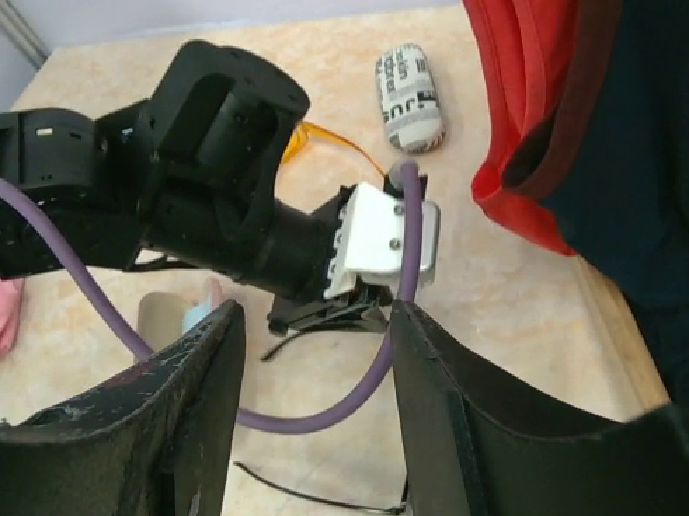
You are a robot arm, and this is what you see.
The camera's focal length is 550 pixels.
[request] From the camera, how far is point (153, 23), in centimeters?
[reply] 86.9 cm or so.
[request] Point (507, 32) is how far from the camera, in centimeters?
[reply] The camera is 27.2 cm from point (507, 32).
[request] In this picture, how far from the camera is point (420, 484), in centimeters?
[reply] 10.5 cm, roughly.
[request] How far away from the viewer does point (430, 286) sit, in centimeters?
[reply] Approximately 50.3 cm.
[request] Would you say point (34, 267) sits under 10 cm away from the camera? (Y/N)
[reply] N
[request] Could you estimate how far point (61, 198) is from the camera, in centimeters?
[reply] 25.5 cm from the camera.
